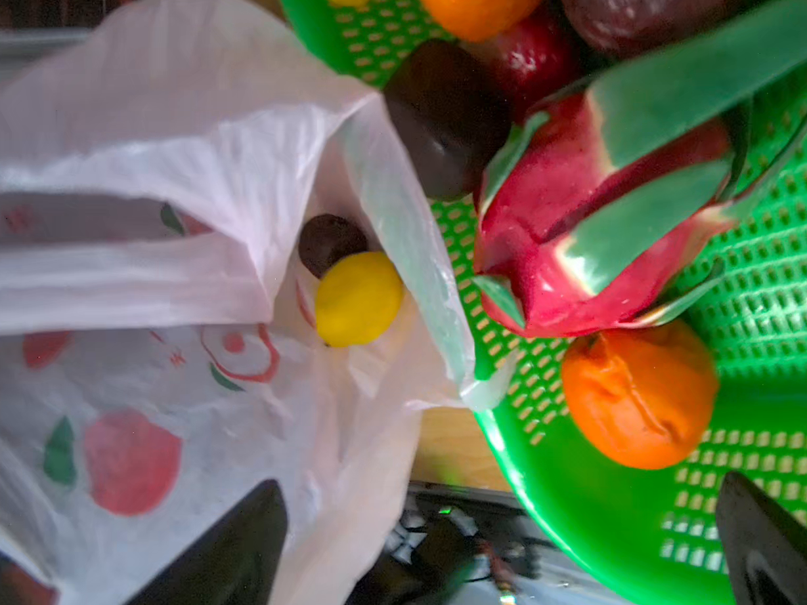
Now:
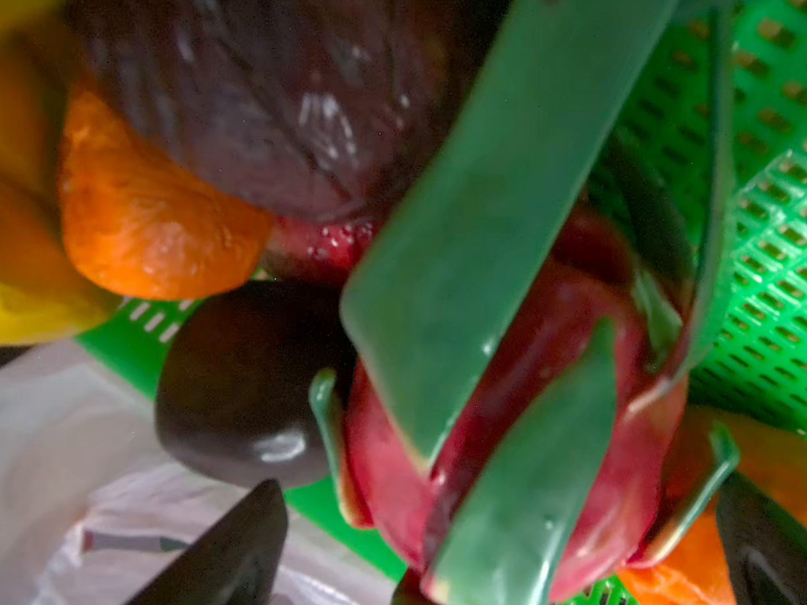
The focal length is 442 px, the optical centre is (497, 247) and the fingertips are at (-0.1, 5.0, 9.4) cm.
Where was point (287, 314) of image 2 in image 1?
[479, 87]
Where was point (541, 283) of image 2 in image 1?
[714, 119]
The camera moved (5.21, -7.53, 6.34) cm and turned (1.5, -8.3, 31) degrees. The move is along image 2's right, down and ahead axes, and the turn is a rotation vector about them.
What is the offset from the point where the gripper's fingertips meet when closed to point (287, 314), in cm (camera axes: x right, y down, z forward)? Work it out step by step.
Same point in image 1: (479, 87)
Lens distortion: small, but non-square pixels can throw off triangulation
Depth ≈ 13.4 cm
Right of the camera = (x - centre x) * depth / focal length = (287 - 497) * 13.4 / 442 = -6.4 cm
Down from the camera = (y - centre y) * depth / focal length = (314 - 247) * 13.4 / 442 = 2.0 cm
From the fingertips = (right, down, depth) - fingertips = (-6.4, 2.0, 13.4) - (-0.1, 5.0, 9.4) = (-6.3, -3.0, 4.0) cm
Is that point where the fingertips would close? no
